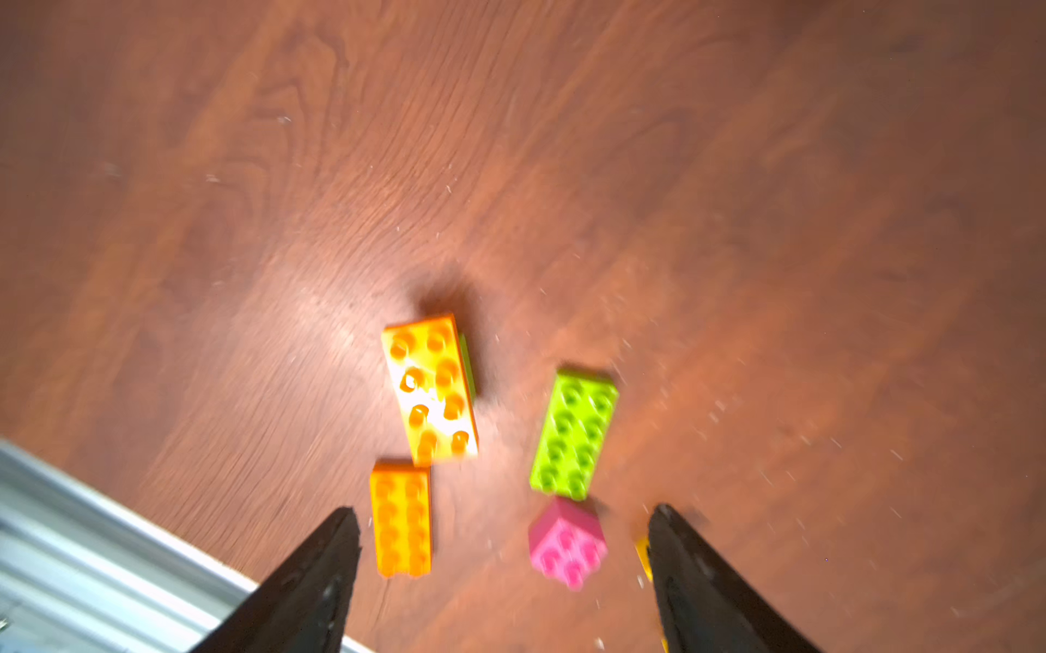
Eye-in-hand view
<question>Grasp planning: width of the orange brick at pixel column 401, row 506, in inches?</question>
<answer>1.2</answer>
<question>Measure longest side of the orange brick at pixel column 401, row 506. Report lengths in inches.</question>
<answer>2.5</answer>
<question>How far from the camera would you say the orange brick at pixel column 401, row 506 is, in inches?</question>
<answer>8.0</answer>
